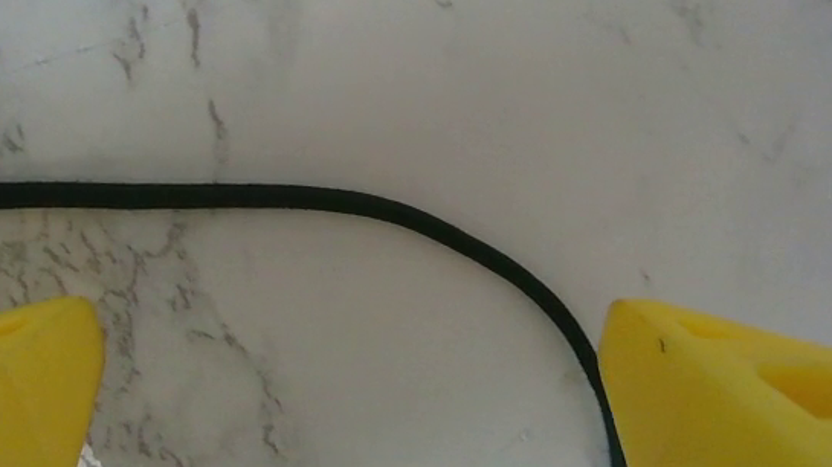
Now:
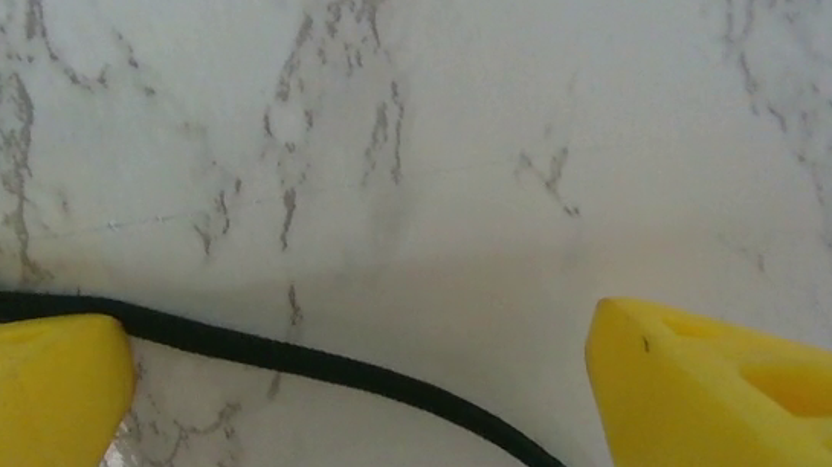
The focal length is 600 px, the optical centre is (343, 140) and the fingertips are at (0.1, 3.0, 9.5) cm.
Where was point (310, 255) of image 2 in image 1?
[221, 69]
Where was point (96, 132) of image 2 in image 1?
out of view
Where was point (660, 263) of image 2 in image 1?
[536, 44]
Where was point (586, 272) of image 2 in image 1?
[472, 59]
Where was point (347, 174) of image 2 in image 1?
out of view
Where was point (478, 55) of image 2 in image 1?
out of view
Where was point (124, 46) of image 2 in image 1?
out of view
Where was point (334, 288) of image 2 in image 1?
[249, 98]
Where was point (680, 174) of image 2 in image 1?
out of view
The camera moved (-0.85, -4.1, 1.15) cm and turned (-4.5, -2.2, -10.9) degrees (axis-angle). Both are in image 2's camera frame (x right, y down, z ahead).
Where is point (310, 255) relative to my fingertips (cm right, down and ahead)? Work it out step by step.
In image 1: (221, 69)
Lens distortion: small
Corrected for the turn = (221, 69) rotated by (4.5, 2.2, 10.9) degrees = (263, 2)
Parallax in y = 2 - 255 = -253 px
Pixels from centre = 2 - 140 = -138 px
Depth = (focal length * move down - pixels from centre * move ahead) / parallax = (600 * (-4.1) - (-138) * 1.15) / (-253) = (-2460 - (-158.7)) / (-253) = -2301.3 / (-253) = 9.1 cm
Right of the camera = (x - centre x) * depth / focal length = (310 - 343) * 9.1 / 600 = -0.5 cm
Down from the camera = (y - centre y) * depth / focal length = (255 - 140) * 9.1 / 600 = 1.7 cm
From the fingertips = (right, down, depth) - fingertips = (-0.5, 1.7, 9.1) - (0.1, 3.0, 9.5) = (-0.6, -1.3, -0.4) cm
Between the fingers? maybe
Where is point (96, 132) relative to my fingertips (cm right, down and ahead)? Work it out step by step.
In image 1: out of view, so can't triangulate
Depth by eye: about 8.1 cm
Right of the camera = (x - centre x) * depth / focal length = (96 - 343) * 8.1 / 600 = -3.3 cm
Down from the camera = (y - centre y) * depth / focal length = (132 - 140) * 8.1 / 600 = -0.1 cm
From the fingertips = (right, down, depth) - fingertips = (-3.3, -0.1, 8.1) - (0.1, 3.0, 9.5) = (-3.4, -3.1, -1.4) cm
Between the fingers? no
